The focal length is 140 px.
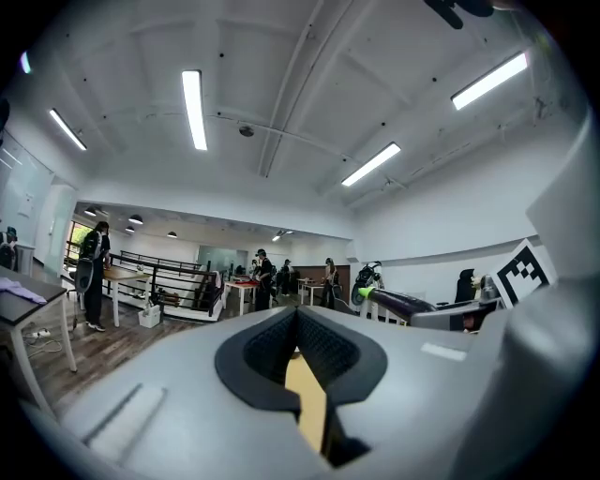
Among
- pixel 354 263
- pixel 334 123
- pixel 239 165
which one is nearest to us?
pixel 334 123

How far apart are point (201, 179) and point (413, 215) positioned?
16.621ft

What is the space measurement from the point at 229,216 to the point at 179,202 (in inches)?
47.37

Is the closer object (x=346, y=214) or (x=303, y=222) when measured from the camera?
(x=303, y=222)

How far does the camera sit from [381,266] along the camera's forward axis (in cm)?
310.2

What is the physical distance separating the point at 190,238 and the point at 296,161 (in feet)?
16.90

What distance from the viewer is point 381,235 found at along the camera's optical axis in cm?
349.5

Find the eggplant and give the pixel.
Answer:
[402,303]

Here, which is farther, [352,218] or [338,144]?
[352,218]

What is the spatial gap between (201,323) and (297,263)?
4710 mm

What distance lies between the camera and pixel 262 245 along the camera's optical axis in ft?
19.85

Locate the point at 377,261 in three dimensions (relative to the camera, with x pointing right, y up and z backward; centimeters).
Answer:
(215.3, -62.0, -348.1)

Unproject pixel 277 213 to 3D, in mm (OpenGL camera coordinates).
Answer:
(-496, 612, -3422)

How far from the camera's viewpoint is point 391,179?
2.65 metres

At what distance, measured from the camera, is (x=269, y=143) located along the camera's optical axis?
257.0 centimetres

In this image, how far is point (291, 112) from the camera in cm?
176.2

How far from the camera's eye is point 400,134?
6.244 ft

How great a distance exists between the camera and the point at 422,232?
8.315ft
